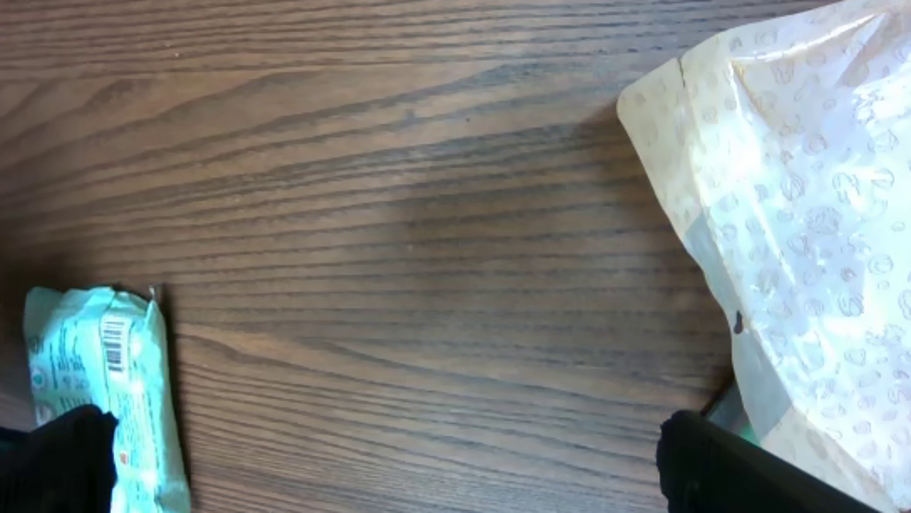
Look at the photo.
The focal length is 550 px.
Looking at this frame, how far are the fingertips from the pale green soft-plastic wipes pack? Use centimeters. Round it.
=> 21cm
